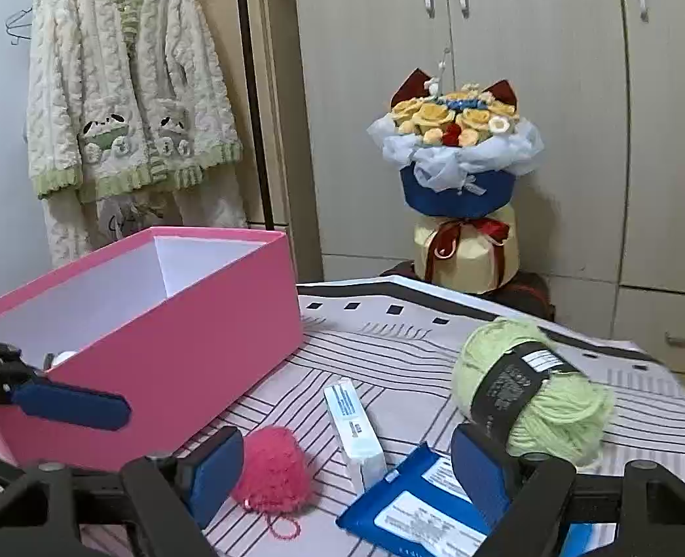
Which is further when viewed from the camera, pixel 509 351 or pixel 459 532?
pixel 509 351

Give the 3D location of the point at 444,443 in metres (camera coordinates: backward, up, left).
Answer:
(-0.322, -0.114, -0.072)

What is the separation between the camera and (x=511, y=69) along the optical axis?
0.871 metres

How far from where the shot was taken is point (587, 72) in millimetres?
800

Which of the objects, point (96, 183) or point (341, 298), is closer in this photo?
point (341, 298)

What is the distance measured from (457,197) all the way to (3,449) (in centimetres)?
70.4

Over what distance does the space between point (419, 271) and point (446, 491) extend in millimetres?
666

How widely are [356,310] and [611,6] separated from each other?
2.528 ft

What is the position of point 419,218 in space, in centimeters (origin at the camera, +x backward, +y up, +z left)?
(-88.9, 11.1, -14.1)

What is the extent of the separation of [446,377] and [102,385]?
27.1 centimetres

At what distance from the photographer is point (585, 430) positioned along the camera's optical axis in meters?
0.261

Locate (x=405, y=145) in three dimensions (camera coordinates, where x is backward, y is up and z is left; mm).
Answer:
(-745, 210, -98)

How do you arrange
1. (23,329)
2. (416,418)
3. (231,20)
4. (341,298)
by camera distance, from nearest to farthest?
(416,418)
(23,329)
(341,298)
(231,20)

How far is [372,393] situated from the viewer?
39.1 cm

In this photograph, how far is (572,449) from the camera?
0.264m

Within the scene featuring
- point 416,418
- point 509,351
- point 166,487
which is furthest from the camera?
point 416,418

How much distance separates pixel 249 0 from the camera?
3.868 feet

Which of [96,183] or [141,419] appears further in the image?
[96,183]

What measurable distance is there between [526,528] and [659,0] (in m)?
1.013

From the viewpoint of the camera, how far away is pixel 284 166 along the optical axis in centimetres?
133.5

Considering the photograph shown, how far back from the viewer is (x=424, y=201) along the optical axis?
79.7 centimetres

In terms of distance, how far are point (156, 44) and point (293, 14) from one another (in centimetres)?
40.3

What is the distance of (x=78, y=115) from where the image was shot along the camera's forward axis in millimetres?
973
